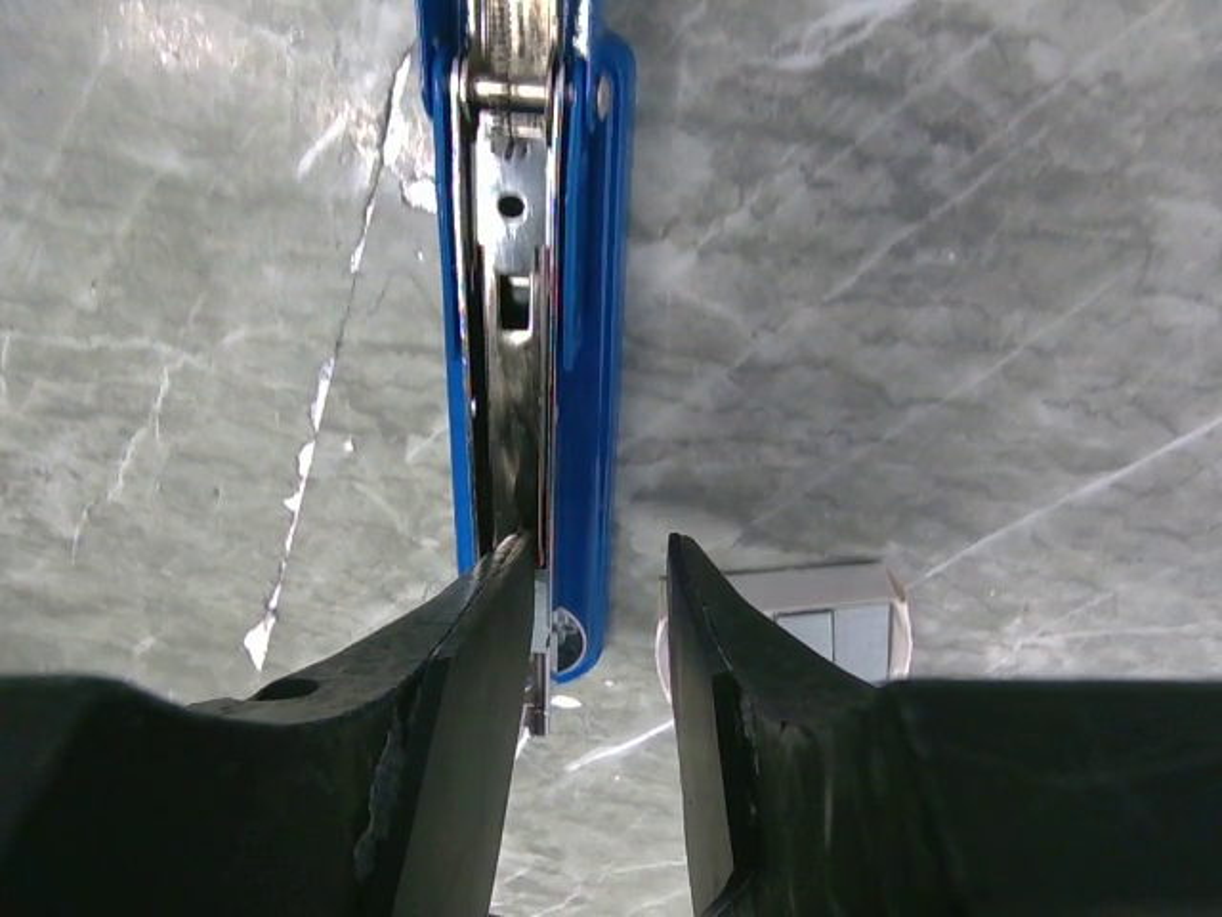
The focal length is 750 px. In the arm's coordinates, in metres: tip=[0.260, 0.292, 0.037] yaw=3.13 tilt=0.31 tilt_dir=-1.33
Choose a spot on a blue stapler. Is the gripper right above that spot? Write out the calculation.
Blue stapler: at (527, 81)
Where the gripper would land: (605, 506)
Error right in the image ~ -0.008 m
Error up in the image ~ 0.084 m
Image right, in the arm's axes = (cos(yaw), sin(yaw)) = (cos(3.13), sin(3.13)) = (-1.000, 0.012)
Image up, in the arm's axes = (-sin(yaw), cos(yaw)) = (-0.012, -1.000)
Move = error right * image right + error up * image up = -0.008 * (-1.000, 0.012) + 0.084 * (-0.012, -1.000) = (0.007, -0.084) m
Target = tip + move = (0.260, 0.292) + (0.007, -0.084) = (0.267, 0.208) m
Length of the move = sqrt(0.007**2 + (-0.084)**2) = 0.084 m
Lined up (within 0.02 m)? 0.084 >= 0.02, so no
